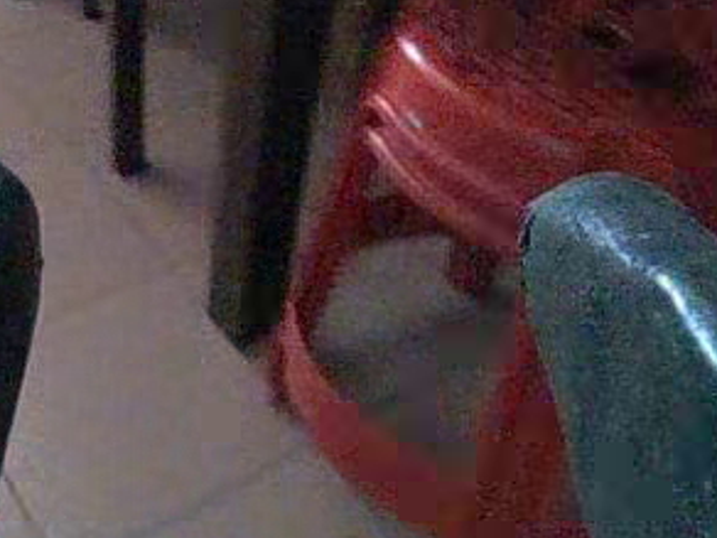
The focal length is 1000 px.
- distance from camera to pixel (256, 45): 76.9 centimeters.
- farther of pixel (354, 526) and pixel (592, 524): Pixel (354, 526).
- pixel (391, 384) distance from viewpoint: 100.2 centimeters.
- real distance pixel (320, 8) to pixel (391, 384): 40.1 centimeters.
